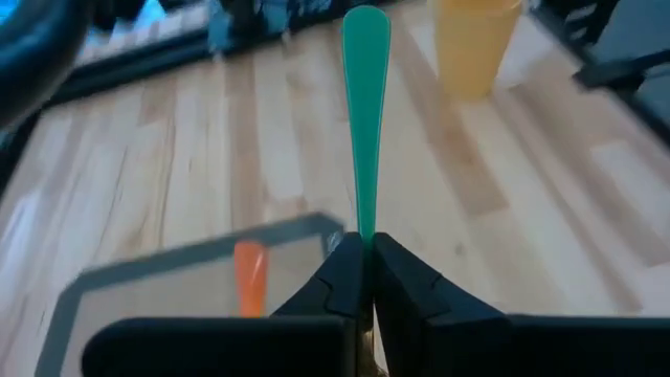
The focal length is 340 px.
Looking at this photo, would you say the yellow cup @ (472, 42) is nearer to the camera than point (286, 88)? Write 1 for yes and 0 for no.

1

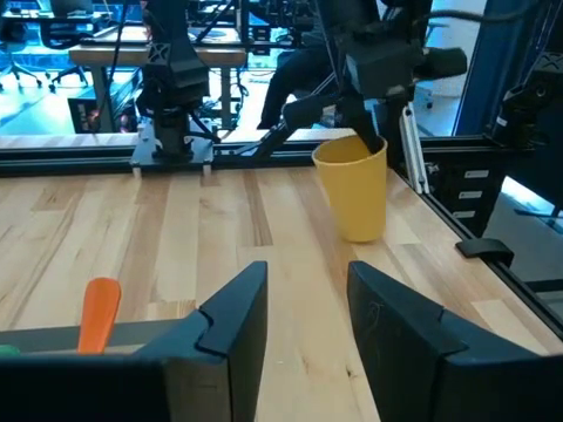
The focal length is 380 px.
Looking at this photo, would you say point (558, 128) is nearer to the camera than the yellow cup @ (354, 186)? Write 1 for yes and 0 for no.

0

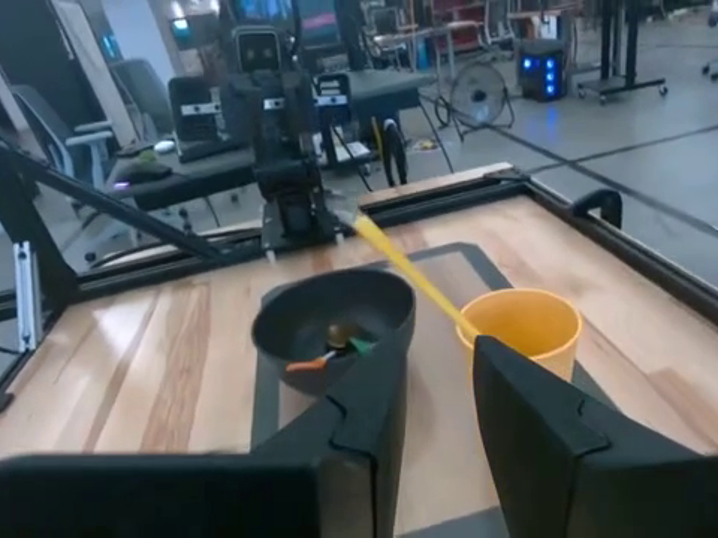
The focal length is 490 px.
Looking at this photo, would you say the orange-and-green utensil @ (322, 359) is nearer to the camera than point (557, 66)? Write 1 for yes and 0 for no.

1

